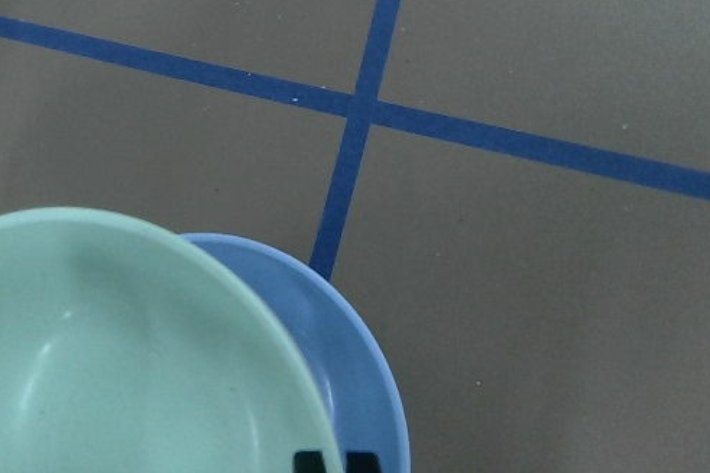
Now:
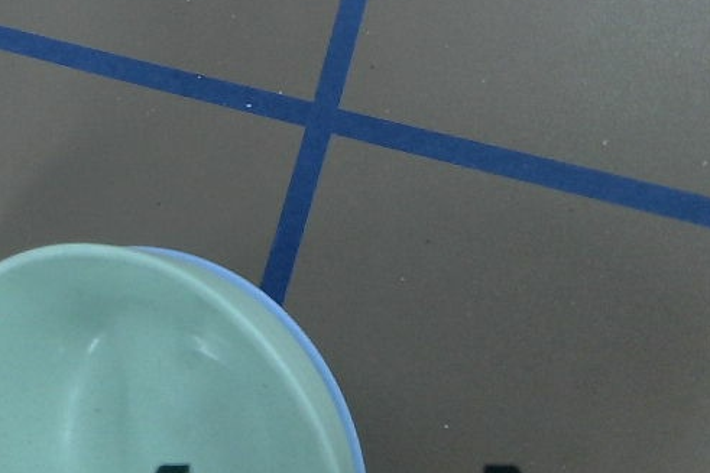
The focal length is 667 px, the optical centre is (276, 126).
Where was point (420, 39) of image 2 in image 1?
[451, 34]
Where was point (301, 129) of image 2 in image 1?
[343, 120]
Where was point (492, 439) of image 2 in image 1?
[520, 394]
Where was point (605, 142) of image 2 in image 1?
[624, 126]
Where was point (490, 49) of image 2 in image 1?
[517, 42]
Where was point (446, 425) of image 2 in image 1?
[478, 382]
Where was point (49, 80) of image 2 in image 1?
[115, 80]
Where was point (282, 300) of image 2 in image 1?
[329, 275]
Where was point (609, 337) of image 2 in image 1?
[627, 304]
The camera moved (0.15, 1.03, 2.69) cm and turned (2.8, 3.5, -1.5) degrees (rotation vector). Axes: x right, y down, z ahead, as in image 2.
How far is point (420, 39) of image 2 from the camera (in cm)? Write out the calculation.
In image 1: (451, 34)
Lens distortion: small
Without the rotation = (451, 34) rotated by (-2.8, -3.5, 1.5) degrees = (409, 72)
Parallax in y = 72 − 39 = 33 px
Pixels from centre = 72 − 126 = -54 px
Depth = (focal length × move down − pixels from centre × move ahead) / parallax = (667 × 1.03 − (-54) × 2.69) / 33 = (687.01 − (-145.26)) / 33 = 832.27 / 33 = 25.2 cm
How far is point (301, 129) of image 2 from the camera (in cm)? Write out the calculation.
In image 1: (343, 120)
Lens distortion: small
Without the rotation = (343, 120) rotated by (-2.8, -3.5, 1.5) degrees = (302, 154)
Parallax in y = 154 − 129 = 25 px
Pixels from centre = 154 − 126 = 28 px
Depth = (focal length × move down − pixels from centre × move ahead) / parallax = (667 × 1.03 − 28 × 2.69) / 25 = (687.01 − 75.32) / 25 = 611.69 / 25 = 24.5 cm
